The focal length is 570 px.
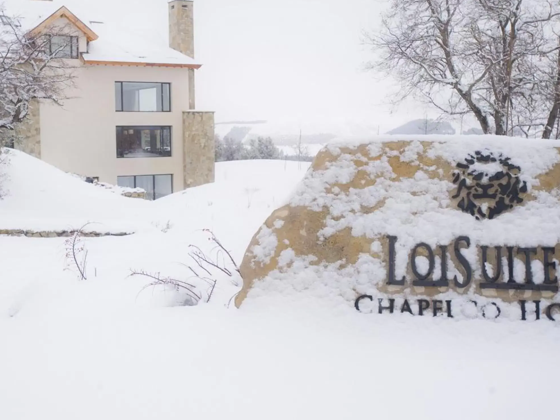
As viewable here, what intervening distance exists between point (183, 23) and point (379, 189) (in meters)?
28.2

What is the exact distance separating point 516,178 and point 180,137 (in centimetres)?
2627

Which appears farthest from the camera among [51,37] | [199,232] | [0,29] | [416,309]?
[0,29]

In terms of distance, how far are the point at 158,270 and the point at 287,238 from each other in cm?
203

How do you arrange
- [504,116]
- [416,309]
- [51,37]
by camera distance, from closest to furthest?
[416,309], [51,37], [504,116]

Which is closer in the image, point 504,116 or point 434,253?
point 434,253

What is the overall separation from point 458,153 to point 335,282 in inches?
56.5

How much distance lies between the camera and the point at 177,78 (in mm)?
28855

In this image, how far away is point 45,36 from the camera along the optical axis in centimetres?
1480

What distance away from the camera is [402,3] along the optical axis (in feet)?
58.9

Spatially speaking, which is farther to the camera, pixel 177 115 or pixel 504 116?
pixel 177 115

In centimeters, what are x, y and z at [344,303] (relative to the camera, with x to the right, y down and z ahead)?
(48, 71, 449)

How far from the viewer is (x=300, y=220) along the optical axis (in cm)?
472

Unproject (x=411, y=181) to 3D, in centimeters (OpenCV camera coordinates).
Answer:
(105, -24, 477)

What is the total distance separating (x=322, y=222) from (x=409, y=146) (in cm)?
96

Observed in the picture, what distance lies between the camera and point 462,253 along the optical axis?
4.55 metres

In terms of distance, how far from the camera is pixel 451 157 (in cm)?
476

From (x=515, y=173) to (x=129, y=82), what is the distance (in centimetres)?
2592

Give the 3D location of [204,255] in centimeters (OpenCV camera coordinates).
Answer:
(-94, 56, 701)

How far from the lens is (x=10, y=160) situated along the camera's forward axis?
54.3 ft

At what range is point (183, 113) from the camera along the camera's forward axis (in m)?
29.3

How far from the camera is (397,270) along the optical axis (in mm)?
4546

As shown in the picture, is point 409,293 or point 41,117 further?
point 41,117
